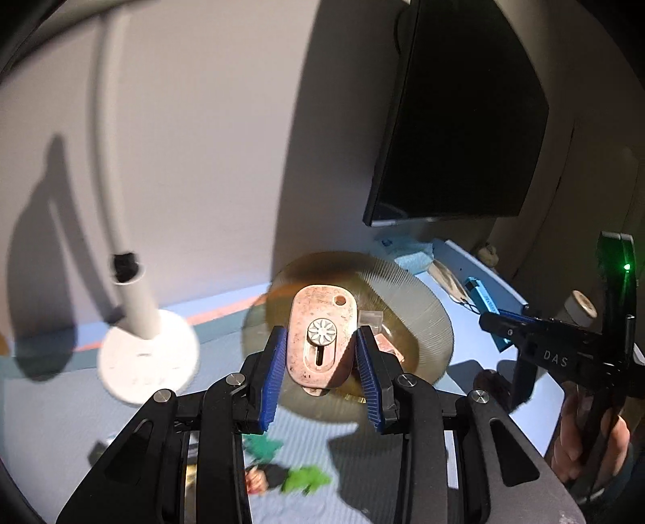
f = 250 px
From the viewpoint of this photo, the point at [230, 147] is 0.277 metres away.
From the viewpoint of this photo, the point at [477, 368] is 0.351 metres away.
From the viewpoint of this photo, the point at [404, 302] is 0.410 metres away.
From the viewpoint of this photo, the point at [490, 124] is 0.348 metres away.
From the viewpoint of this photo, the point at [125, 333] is 0.268 metres away.
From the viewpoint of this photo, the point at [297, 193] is 0.373 metres away.
